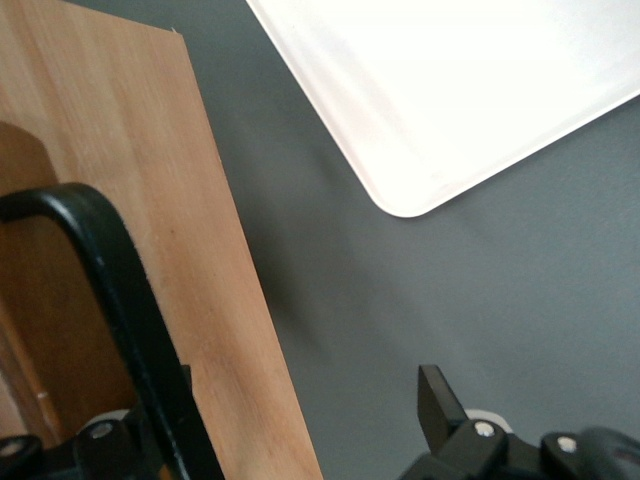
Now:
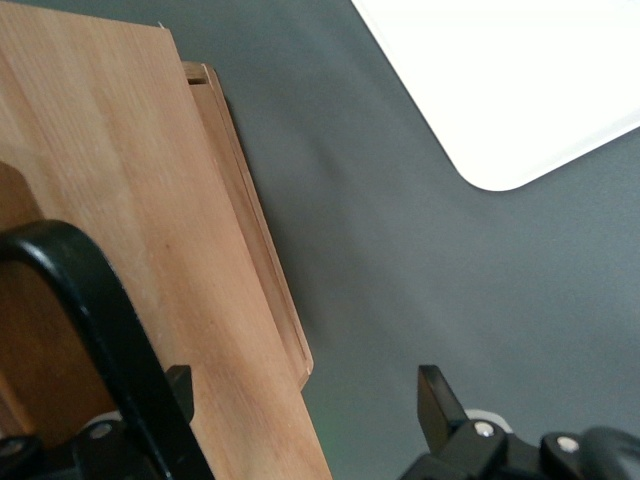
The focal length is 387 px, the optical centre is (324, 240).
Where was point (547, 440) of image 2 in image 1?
on the gripper
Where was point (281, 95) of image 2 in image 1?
[223, 129]
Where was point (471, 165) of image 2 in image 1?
[384, 194]
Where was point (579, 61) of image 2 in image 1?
[465, 107]
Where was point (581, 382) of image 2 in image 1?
[494, 396]
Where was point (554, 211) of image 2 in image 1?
[457, 236]
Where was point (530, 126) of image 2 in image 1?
[431, 161]
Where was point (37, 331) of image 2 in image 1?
on the gripper
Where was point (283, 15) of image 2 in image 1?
[223, 60]
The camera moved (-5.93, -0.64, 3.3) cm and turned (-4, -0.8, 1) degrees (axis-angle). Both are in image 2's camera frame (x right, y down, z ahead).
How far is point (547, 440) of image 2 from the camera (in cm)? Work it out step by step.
Same point in image 1: it moves with the camera, so can't triangulate
Depth: about 9.0 cm
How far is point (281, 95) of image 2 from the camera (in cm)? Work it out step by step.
Same point in image 1: (223, 129)
Lens distortion: small
Without the rotation = (223, 129) rotated by (4, 0.8, -1) degrees = (224, 101)
Shift in x = 224 - 281 = -57 px
Pixels from centre = 224 - 324 = -100 px
Depth = (focal length * move right - pixels from centre * move ahead) / shift = (387 * (-5.93) - (-100) * 3.3) / (-57) = (-2294.91 - (-330)) / (-57) = -1964.91 / (-57) = 34.5 cm
